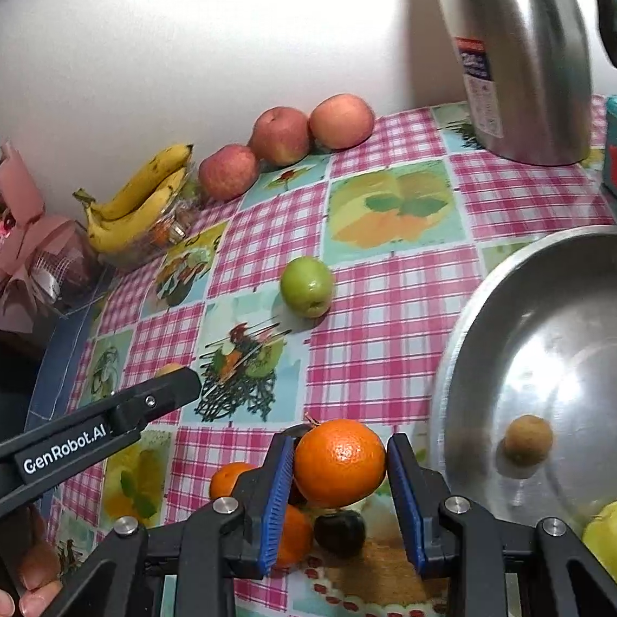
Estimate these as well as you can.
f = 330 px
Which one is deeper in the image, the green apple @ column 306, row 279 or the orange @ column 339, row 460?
green apple
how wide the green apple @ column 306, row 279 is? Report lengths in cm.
3.7
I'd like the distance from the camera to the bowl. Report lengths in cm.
15.1
